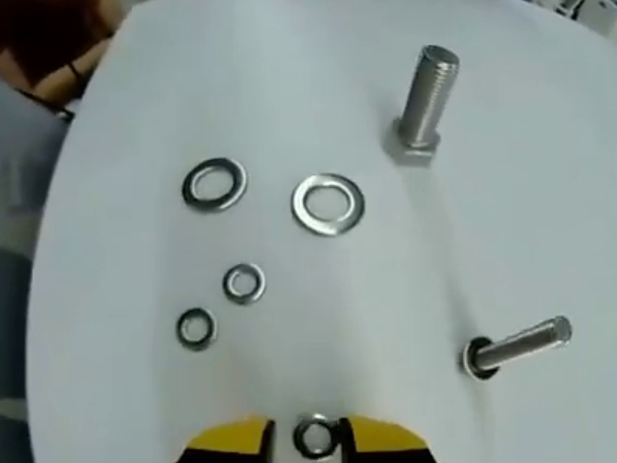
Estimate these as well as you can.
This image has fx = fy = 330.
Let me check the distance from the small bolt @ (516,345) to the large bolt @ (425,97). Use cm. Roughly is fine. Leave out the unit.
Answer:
12
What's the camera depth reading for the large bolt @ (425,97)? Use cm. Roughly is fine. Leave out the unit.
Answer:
14
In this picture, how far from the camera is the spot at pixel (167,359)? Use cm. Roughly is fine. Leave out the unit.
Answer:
13
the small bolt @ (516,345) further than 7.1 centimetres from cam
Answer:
Yes.
